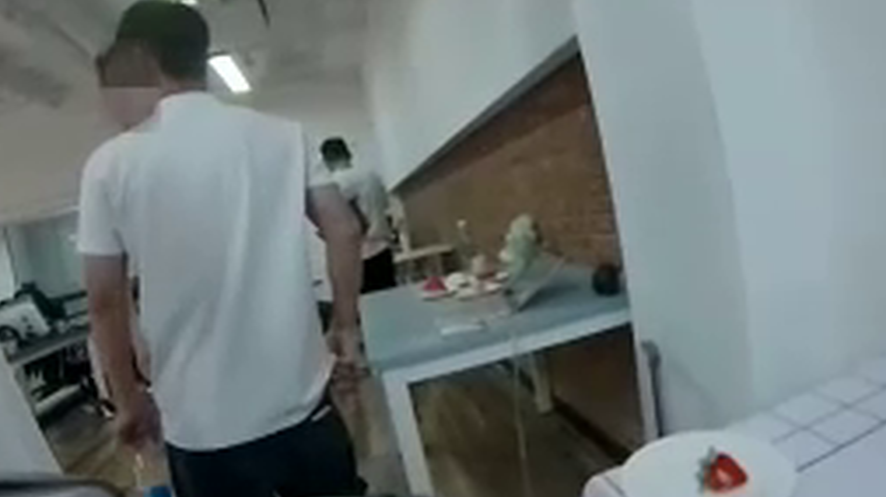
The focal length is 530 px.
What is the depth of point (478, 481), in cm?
192.1
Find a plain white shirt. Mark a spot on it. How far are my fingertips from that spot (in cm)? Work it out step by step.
Where the fingertips would meet: at (372, 484), depth ≈ 10.7 cm
Plain white shirt: at (204, 260), depth ≈ 90.7 cm
Ahead = object depth - fingertip depth = 90.7 - 10.7 = 80.0 cm
Right of the fingertips ≈ -34.9 cm
Down from the fingertips ≈ -0.7 cm
Distance = sqrt(ahead^2 + right^2 + down^2) = sqrt(80.0^2 + (-34.9)^2 + (-0.7)^2) = 87.3 cm
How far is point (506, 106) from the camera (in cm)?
207.1
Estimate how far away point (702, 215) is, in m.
0.832
